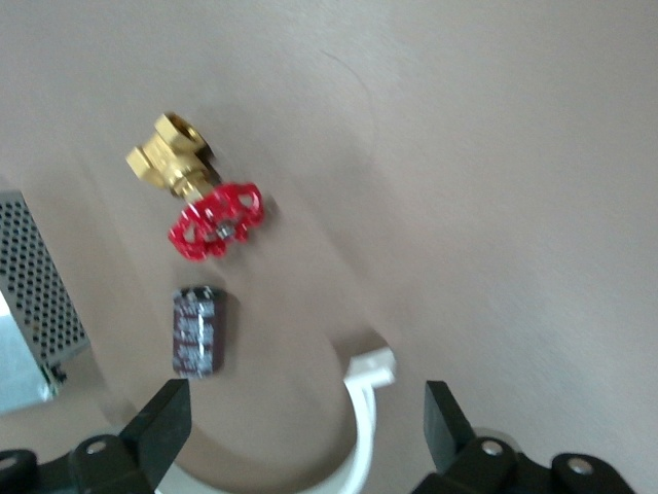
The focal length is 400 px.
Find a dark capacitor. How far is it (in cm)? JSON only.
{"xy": [198, 329], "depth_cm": 21.9}
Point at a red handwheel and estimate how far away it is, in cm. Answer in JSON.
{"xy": [211, 217], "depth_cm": 18.6}
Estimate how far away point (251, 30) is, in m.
0.207
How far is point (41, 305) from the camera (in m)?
0.240
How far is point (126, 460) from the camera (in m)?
0.097
